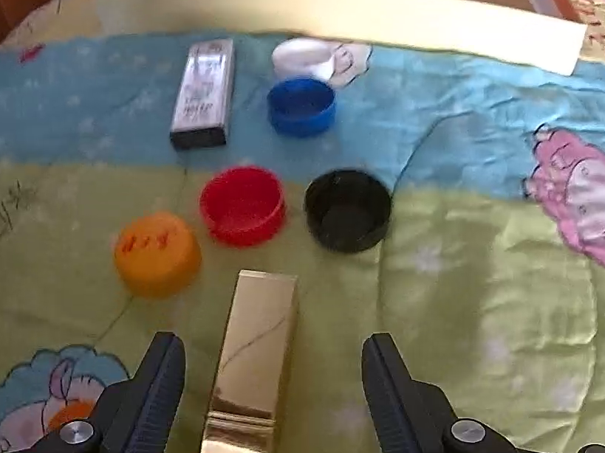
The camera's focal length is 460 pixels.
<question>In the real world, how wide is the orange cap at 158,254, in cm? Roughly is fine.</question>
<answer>Approx. 3cm.</answer>
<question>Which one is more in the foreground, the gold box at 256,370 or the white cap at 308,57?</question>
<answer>The gold box.</answer>
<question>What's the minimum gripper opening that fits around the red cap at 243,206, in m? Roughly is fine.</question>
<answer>Approx. 0.03m.</answer>
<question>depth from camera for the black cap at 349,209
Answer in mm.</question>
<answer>Approx. 158mm.</answer>
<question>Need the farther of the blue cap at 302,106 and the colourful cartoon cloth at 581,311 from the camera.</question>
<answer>The blue cap.</answer>
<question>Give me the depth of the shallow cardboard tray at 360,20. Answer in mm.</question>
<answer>Approx. 227mm.</answer>
